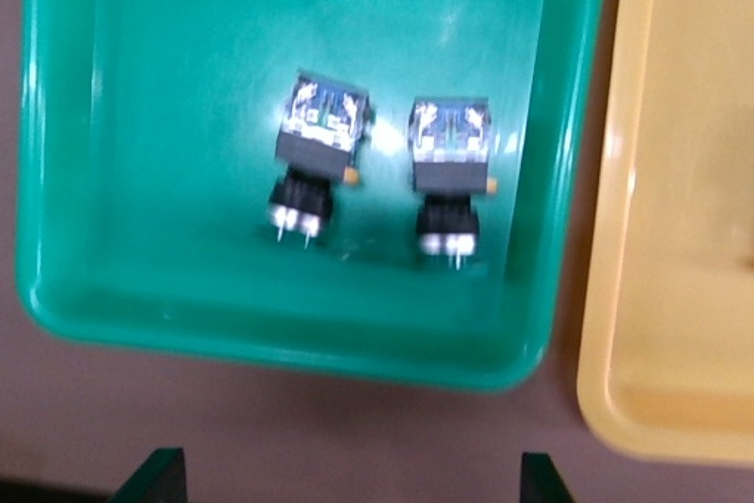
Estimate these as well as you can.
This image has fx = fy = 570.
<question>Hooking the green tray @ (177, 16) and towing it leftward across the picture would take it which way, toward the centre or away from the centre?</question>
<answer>away from the centre</answer>
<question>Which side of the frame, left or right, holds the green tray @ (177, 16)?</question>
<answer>left</answer>
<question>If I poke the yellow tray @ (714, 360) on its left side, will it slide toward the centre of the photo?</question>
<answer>no</answer>
